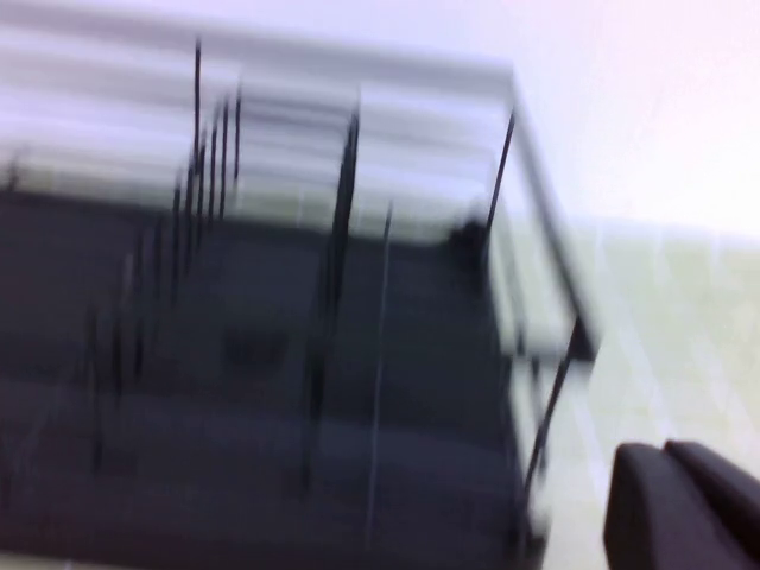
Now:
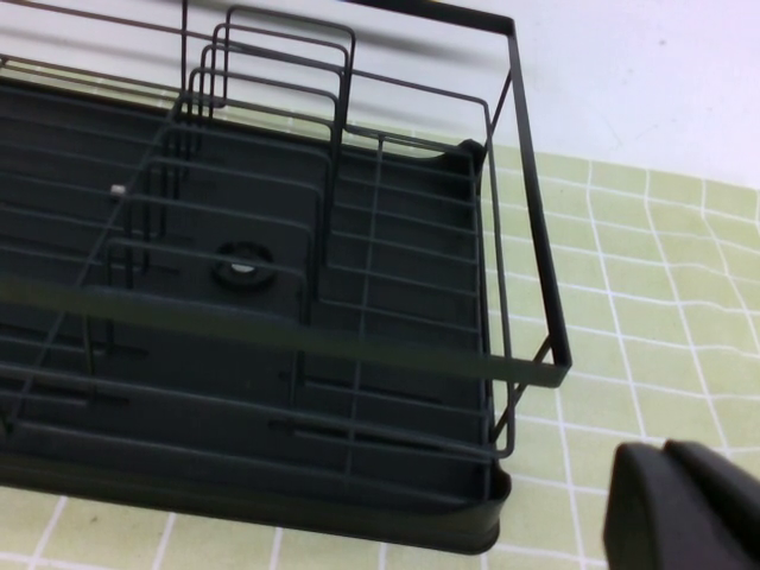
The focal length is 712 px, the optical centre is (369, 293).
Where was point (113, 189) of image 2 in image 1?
[126, 273]
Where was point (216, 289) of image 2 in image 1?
[228, 355]
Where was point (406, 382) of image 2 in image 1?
[429, 436]
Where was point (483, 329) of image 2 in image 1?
[505, 386]
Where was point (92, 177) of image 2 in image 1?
[105, 264]
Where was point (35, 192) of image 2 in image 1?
[48, 278]
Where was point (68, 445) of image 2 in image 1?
[71, 500]
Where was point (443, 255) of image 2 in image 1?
[457, 322]
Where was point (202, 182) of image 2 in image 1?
[214, 266]
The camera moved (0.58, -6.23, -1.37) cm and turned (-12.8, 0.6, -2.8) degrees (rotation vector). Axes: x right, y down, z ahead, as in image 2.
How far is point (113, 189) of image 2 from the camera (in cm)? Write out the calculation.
Same point in image 1: (126, 273)
Lens distortion: small
With the camera's turn undone = (126, 273) rotated by (12.8, -0.6, 2.8) degrees = (114, 97)
Parallax in y = 97 - 189 = -92 px
Pixels from centre = 97 - 293 = -196 px
Depth = (focal length * move down - pixels from centre * move ahead) / parallax = (712 * (-6.23) - (-196) * (-1.37)) / (-92) = (-4435.76 - 268.52) / (-92) = -4704.28 / (-92) = 51.1 cm
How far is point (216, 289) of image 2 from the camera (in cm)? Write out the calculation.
Same point in image 1: (228, 355)
Lens distortion: small
With the camera's turn undone = (228, 355) rotated by (12.8, -0.6, 2.8) degrees = (220, 188)
Parallax in y = 188 - 289 = -101 px
Pixels from centre = 188 - 293 = -105 px
Depth = (focal length * move down - pixels from centre * move ahead) / parallax = (712 * (-6.23) - (-105) * (-1.37)) / (-101) = (-4435.76 - 143.85) / (-101) = -4579.61 / (-101) = 45.3 cm
